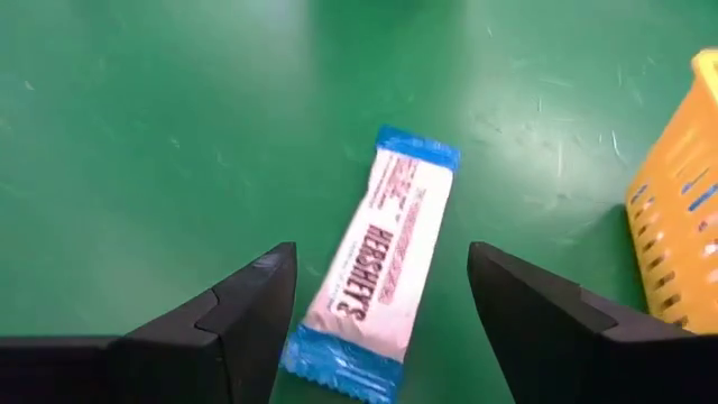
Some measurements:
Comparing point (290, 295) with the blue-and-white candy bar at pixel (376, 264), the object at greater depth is the blue-and-white candy bar at pixel (376, 264).
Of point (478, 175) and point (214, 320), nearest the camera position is point (214, 320).
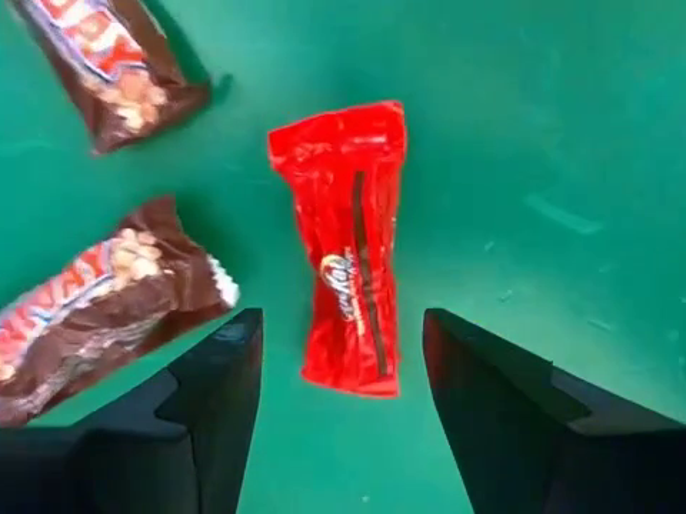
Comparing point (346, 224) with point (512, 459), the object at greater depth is point (346, 224).
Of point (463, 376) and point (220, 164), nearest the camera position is point (463, 376).
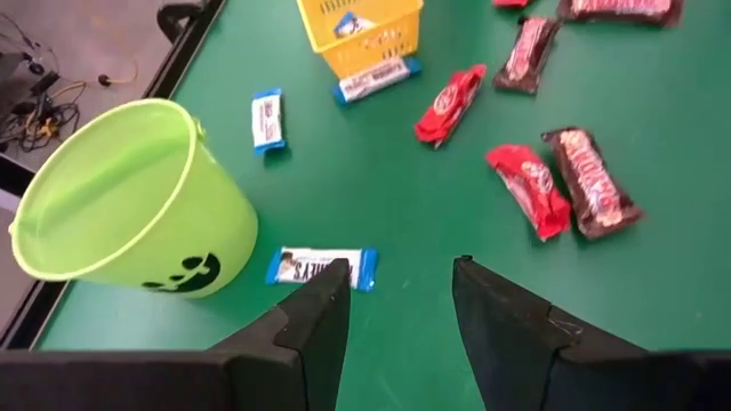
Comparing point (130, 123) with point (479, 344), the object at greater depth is point (130, 123).
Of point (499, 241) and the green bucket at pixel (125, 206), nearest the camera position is point (499, 241).
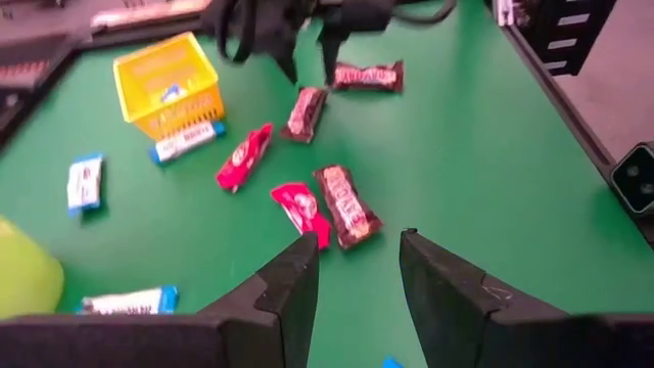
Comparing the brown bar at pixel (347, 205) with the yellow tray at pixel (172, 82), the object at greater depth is the yellow tray.
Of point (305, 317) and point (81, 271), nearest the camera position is point (305, 317).
